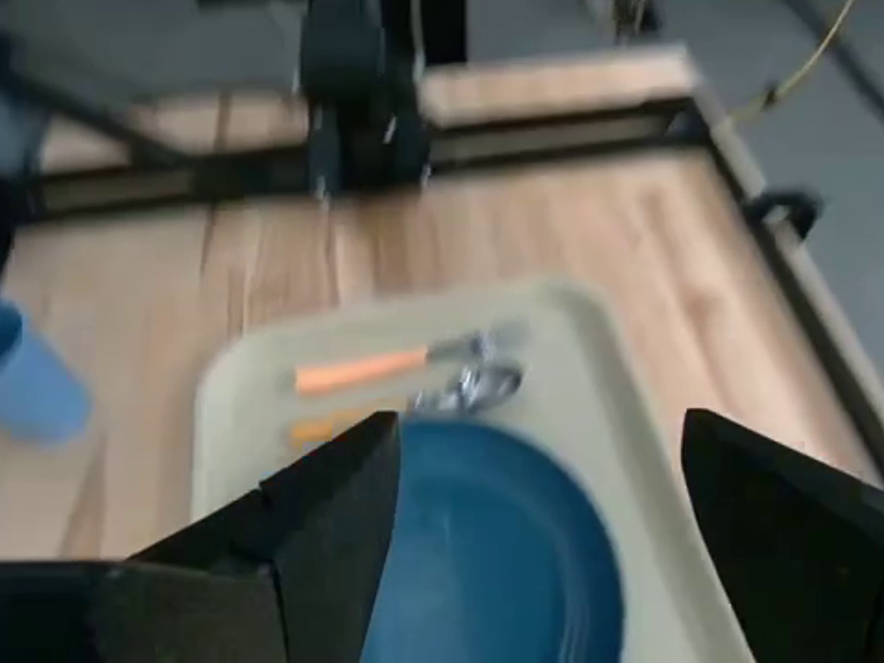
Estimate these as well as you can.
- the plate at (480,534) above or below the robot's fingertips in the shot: below
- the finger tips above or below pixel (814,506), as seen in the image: above
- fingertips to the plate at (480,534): left 0.02m, down 0.24m and forward 0.26m
